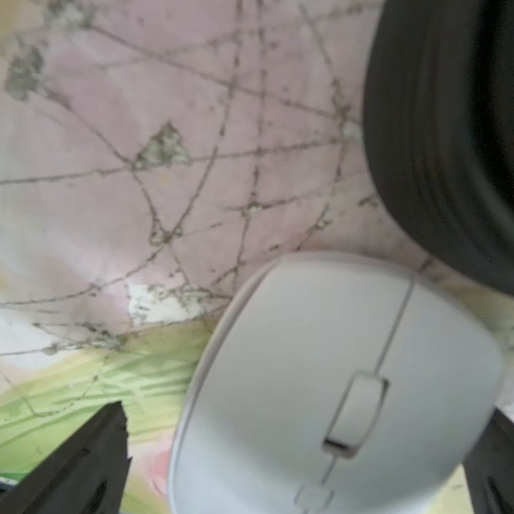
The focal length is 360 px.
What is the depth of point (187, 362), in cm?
10.1
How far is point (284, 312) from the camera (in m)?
0.062
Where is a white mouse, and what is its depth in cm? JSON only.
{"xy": [344, 387], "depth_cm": 6.3}
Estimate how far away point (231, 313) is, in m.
0.066
